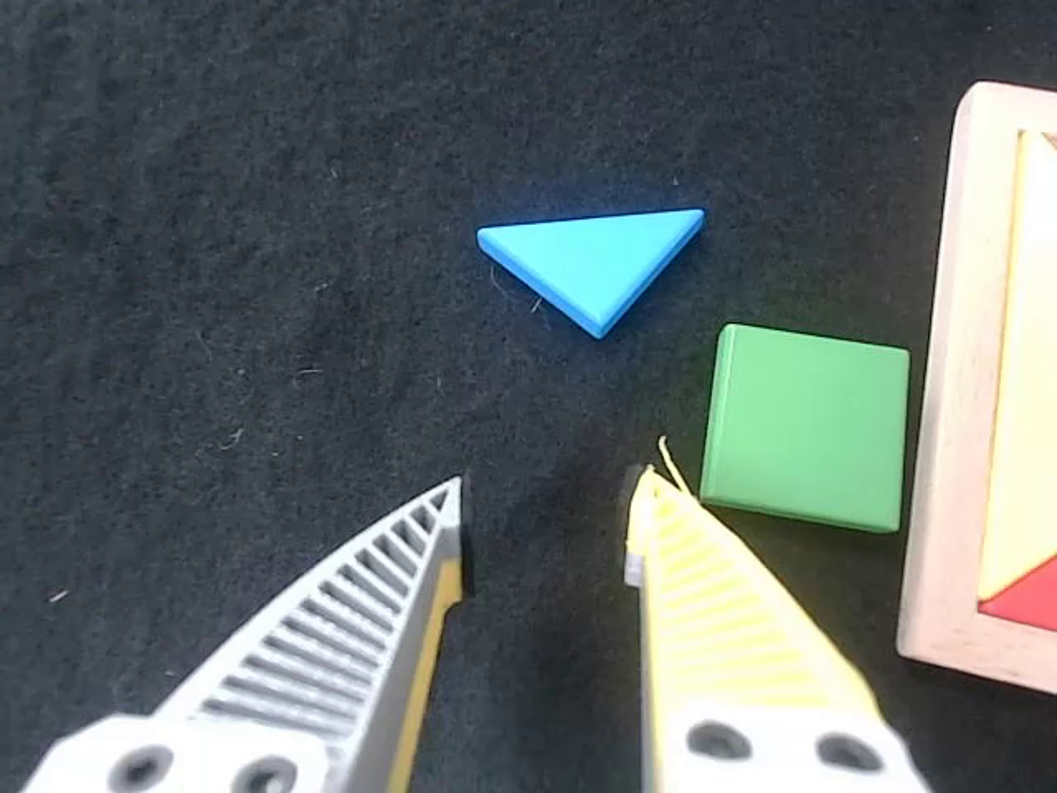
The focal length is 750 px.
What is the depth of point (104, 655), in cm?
15.1
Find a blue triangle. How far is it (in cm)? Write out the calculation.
Pixel: (598, 258)
Opposite edges: (589, 218), (600, 337)
Apparent size = √((600 - 589)² + (337 - 218)²) = 120 px
True size ≈ 2.6 cm
Distance = focal length × true size / apparent size = 750 × 2.6 / 120 = 16.2 cm
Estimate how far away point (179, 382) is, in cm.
16.4
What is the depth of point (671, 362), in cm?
15.7
